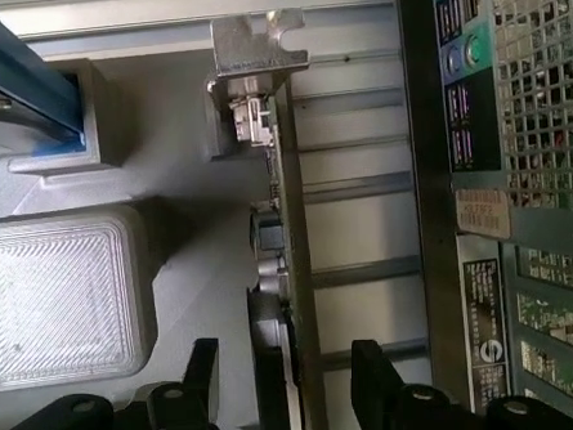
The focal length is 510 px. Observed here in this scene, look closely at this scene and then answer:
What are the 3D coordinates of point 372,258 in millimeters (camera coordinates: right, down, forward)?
(40, 20, 239)

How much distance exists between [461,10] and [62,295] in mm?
182

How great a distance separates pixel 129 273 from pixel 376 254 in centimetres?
17.1

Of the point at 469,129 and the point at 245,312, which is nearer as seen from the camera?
the point at 469,129

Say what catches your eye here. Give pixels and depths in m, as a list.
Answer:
- grey holder (183, 258): 0.220 m
- gpu (290, 271): 0.149 m

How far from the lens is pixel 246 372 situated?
8.87 inches

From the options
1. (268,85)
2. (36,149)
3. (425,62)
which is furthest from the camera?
(425,62)

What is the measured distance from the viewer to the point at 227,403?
22.4cm

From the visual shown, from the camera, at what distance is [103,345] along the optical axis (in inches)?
3.17

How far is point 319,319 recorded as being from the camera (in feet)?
0.778

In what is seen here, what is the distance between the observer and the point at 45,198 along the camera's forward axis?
20.9 centimetres

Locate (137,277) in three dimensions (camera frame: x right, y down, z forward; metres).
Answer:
(-0.025, 0.010, 0.083)

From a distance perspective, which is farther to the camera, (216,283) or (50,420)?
(216,283)

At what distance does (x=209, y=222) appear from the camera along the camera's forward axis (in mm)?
222

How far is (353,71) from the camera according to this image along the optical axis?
23.4cm

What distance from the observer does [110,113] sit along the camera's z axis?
197mm

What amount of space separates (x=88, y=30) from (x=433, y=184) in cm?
16.6
